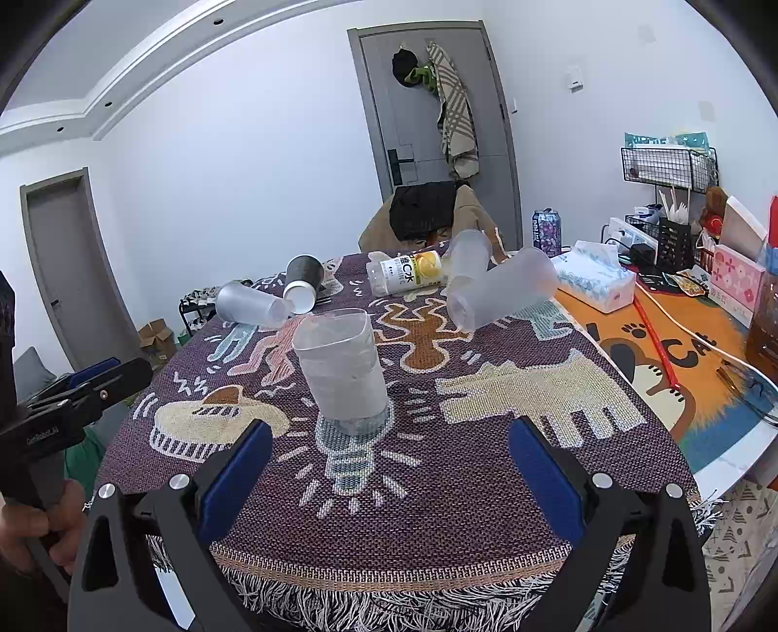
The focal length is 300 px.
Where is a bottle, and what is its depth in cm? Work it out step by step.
Position in the image: (403, 272)
Endpoints: (369, 280), (442, 265)
Size in the image = sqrt((442 - 369)^2 + (280 - 265)^2) = 75 px
Actual size: about 13.2 cm
Distance from the camera = focal length * actual size / size in the image = 300 * 13.2 / 75 = 52.8 cm
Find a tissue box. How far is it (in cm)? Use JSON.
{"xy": [590, 272], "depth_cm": 37.5}
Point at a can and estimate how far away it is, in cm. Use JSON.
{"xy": [547, 222], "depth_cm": 52.5}
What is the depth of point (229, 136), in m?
1.495
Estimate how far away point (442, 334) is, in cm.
39.7
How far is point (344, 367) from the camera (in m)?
0.223
